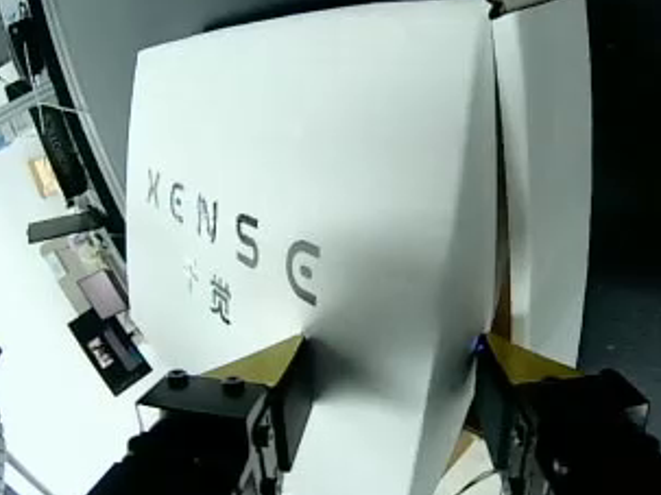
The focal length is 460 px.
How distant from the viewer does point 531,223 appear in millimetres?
90

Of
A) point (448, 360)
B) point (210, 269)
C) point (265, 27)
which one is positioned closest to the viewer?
point (448, 360)

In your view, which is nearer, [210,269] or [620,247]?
[620,247]

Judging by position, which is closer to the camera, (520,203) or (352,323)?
(520,203)

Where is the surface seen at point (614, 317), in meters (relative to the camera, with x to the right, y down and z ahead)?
(0.088, 0.025, 0.125)

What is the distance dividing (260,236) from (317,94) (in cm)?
4.6

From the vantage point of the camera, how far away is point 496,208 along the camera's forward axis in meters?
0.091

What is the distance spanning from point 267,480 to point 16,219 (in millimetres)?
3463

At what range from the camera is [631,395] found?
0.226ft

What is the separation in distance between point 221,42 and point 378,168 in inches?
3.16

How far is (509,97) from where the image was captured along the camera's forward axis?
0.253 ft

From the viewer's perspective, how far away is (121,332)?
3.106 metres

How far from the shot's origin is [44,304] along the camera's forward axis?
285.3 centimetres

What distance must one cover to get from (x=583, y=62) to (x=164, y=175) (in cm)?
16.3

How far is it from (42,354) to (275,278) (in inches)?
139.15

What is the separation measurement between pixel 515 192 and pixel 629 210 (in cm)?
4.4

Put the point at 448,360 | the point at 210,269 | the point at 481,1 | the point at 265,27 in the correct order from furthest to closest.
the point at 210,269
the point at 265,27
the point at 448,360
the point at 481,1

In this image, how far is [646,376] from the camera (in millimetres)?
126

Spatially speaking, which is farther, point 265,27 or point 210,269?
point 210,269

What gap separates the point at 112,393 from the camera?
3.090 meters

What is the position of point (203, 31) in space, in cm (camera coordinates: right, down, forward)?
(-7.1, -11.1, 21.9)

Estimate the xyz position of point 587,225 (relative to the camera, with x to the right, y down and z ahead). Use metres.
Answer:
(0.070, -0.004, 0.113)

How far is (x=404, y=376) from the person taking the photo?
0.100 m
